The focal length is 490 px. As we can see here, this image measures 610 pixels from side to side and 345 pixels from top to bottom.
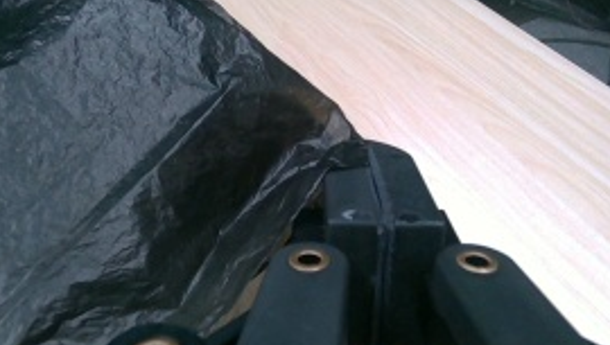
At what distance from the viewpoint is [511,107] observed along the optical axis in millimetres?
383

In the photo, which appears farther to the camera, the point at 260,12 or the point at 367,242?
the point at 260,12

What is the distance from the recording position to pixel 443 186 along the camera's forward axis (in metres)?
0.340

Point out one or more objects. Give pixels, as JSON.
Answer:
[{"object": "bag", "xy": [39, 167]}]

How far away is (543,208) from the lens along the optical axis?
1.054 ft

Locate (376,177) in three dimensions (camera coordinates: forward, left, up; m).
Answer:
(0.098, -0.014, -0.001)

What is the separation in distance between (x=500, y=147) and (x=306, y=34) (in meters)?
0.213

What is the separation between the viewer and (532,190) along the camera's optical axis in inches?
13.02

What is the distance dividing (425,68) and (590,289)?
8.57 inches

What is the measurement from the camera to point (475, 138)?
36.5 cm

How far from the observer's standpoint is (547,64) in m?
0.412

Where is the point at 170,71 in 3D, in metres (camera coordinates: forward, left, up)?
(0.139, 0.038, 0.029)

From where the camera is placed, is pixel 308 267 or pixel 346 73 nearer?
pixel 308 267

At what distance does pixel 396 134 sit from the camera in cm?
37.4

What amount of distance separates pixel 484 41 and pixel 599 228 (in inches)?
8.03

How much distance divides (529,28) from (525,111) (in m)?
1.351

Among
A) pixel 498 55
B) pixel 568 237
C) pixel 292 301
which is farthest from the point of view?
pixel 498 55

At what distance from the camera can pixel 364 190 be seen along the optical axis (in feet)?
0.301
